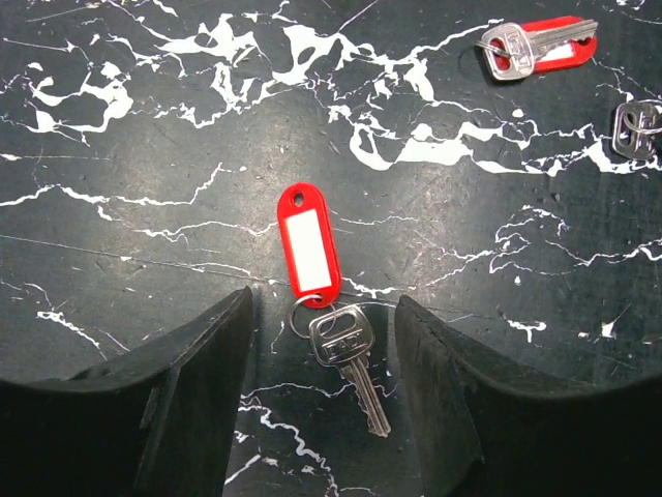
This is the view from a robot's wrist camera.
depth from camera for the red-tagged key at [347, 352]

Approximately 16.1 cm.

What distance separates the surface at [565, 191] from the camera?

Approximately 17.2 cm.

Please report the distance between the lens and the surface at [62, 113].

Approximately 16.5 cm.

How far are the surface at [361, 364] and the red-tagged key at [347, 352] from each other?

Approximately 0.8 cm.

What's the distance from my viewpoint to the surface at [516, 169]?

Approximately 17.2 cm.

Camera distance of the surface at [544, 175]?

Approximately 17.2 cm.

Need depth of the surface at [293, 446] from the camera.

Approximately 15.7 cm.

